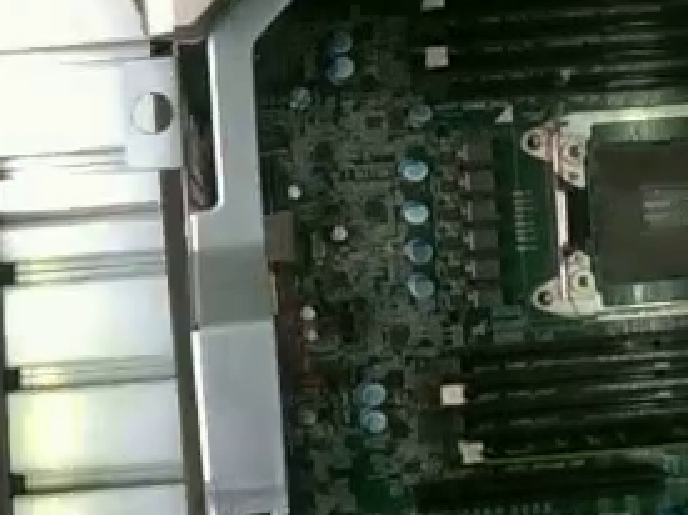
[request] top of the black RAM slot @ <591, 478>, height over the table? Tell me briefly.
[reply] It reaches 0.7 inches.
